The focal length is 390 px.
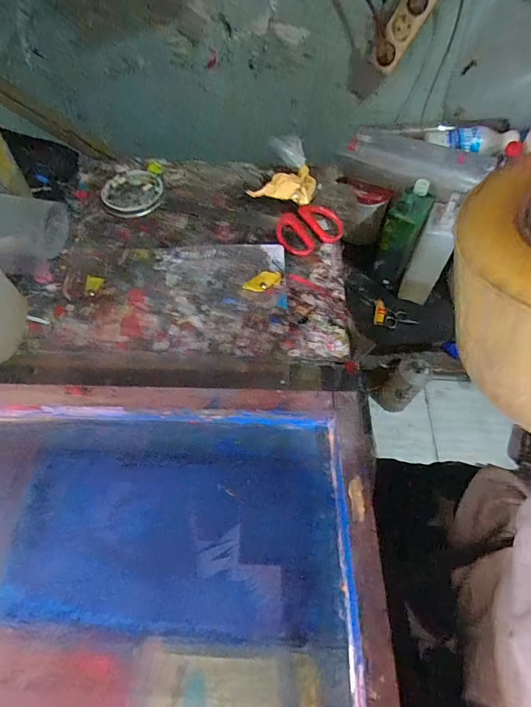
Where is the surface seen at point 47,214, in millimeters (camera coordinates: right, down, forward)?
(-316, -202, 568)

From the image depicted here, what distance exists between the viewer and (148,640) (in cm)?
34.2

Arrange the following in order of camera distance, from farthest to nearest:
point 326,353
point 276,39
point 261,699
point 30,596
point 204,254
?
point 276,39 → point 204,254 → point 326,353 → point 30,596 → point 261,699

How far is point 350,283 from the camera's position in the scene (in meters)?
0.912

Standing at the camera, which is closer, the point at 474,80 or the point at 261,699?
the point at 261,699

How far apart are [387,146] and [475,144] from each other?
0.208 metres

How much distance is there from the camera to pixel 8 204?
532 mm

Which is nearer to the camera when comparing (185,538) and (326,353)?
(185,538)

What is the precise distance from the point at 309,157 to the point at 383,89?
0.374 meters

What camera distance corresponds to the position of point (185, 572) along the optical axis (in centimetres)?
37.2

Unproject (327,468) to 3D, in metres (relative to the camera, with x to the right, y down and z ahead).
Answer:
(0.066, 0.121, 0.414)

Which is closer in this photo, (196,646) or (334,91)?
(196,646)

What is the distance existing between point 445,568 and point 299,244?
44.1 centimetres

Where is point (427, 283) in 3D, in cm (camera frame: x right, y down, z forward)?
(34.0, -14.6, 82.4)

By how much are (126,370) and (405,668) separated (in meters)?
0.420

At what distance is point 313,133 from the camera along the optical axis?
44.51 inches

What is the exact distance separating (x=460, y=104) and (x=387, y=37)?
287mm

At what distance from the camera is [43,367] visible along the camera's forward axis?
49.3 cm

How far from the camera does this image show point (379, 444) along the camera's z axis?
1.080 metres

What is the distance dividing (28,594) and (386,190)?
2.858 feet

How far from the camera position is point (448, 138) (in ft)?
2.759

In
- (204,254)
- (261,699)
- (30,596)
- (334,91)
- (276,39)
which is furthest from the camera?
(334,91)

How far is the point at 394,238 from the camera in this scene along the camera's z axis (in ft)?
2.588
